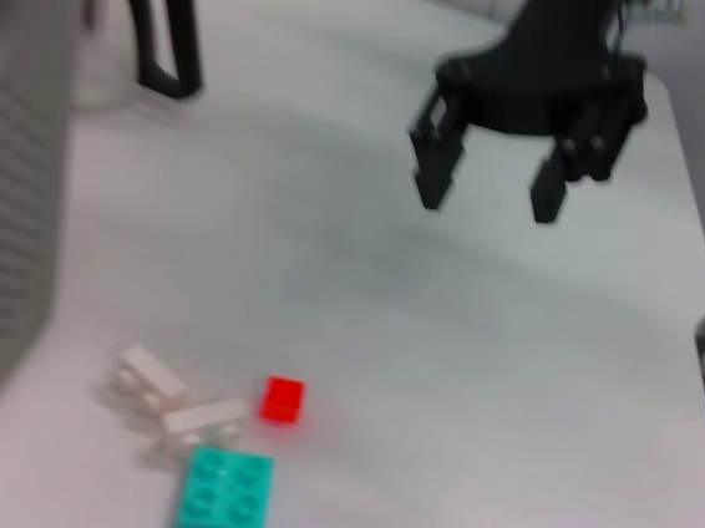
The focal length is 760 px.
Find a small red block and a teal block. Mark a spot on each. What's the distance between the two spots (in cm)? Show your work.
Small red block: at (280, 406), depth ≈ 31.8 cm
Teal block: at (228, 485), depth ≈ 28.5 cm
Difference across the image ≈ 2.6 cm
Depth difference = 31.8 − 28.5 = 3.3 cm
Straight-line distance = √(difference across the image² + depth difference²) = √(2.6² + 3.3²) = 4.2 cm
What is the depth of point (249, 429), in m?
0.318
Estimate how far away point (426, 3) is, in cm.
79.5
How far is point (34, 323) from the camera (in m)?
0.301
